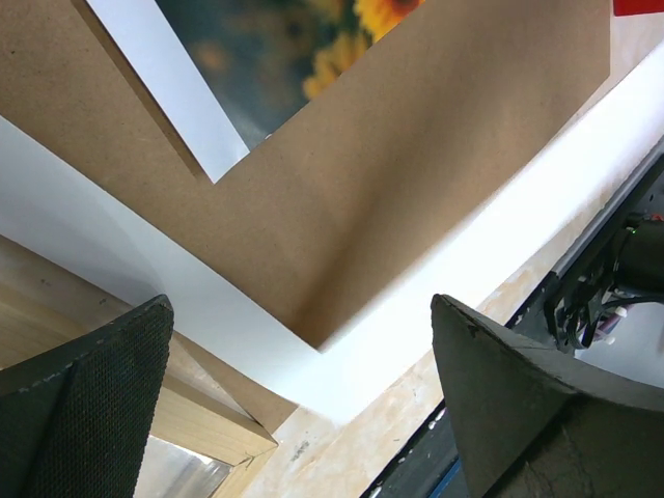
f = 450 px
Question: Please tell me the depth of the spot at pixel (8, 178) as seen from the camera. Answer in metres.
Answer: ~0.111m.

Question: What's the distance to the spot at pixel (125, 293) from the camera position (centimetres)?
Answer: ~14.0cm.

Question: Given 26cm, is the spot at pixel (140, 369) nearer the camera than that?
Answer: Yes.

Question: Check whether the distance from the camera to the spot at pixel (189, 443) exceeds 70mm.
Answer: Yes.

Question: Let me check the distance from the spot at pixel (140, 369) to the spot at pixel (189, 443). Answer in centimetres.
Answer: ~5.8cm.

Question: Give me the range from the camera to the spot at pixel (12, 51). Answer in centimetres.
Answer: ~10.3cm.

